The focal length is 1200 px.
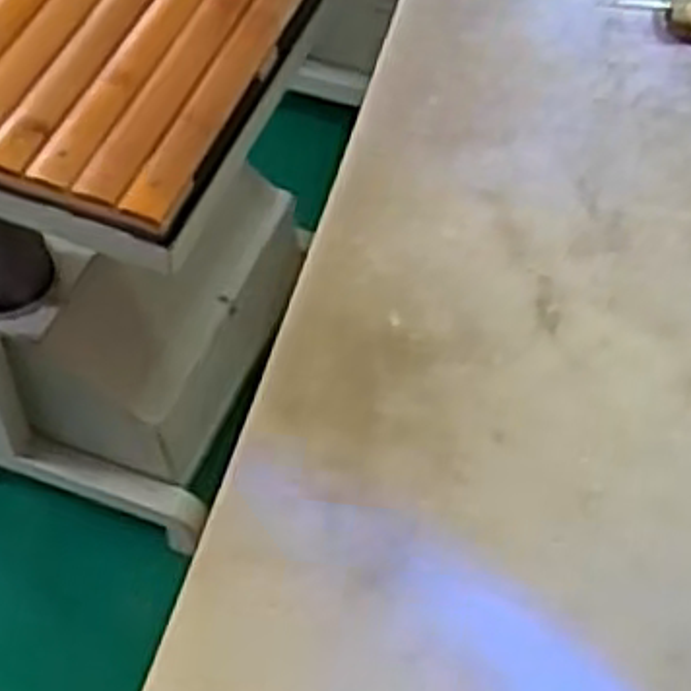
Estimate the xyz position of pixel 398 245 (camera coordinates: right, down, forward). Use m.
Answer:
(0.020, -0.037, 0.455)

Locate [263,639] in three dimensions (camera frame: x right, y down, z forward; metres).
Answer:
(-0.025, 0.088, 0.354)

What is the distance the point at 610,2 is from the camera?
54.2cm

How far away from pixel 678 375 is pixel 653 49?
6.82 inches

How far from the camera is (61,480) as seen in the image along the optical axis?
116.0 cm

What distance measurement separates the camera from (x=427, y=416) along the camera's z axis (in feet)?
1.334

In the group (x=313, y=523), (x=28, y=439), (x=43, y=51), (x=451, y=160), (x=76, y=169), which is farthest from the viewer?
(x=28, y=439)

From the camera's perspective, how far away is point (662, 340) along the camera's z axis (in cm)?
43.3

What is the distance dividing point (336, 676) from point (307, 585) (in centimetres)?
3.1

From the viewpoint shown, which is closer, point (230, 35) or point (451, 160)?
point (451, 160)

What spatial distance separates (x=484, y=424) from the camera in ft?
1.332

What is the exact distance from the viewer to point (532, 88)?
1.667 ft

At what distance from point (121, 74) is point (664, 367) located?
0.562 meters

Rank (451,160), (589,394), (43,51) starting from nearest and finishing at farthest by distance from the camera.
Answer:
(589,394) < (451,160) < (43,51)

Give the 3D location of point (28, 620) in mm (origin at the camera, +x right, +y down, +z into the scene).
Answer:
(-332, 287, 1239)

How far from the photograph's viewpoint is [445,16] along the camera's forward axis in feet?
1.759

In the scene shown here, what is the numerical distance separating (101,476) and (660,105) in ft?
2.534

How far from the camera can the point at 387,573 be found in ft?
1.208

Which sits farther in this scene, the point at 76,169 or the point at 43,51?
the point at 43,51

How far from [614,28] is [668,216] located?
10.8 centimetres

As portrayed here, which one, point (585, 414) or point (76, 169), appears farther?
point (76, 169)

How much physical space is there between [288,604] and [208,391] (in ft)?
2.465

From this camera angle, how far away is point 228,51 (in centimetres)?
89.8
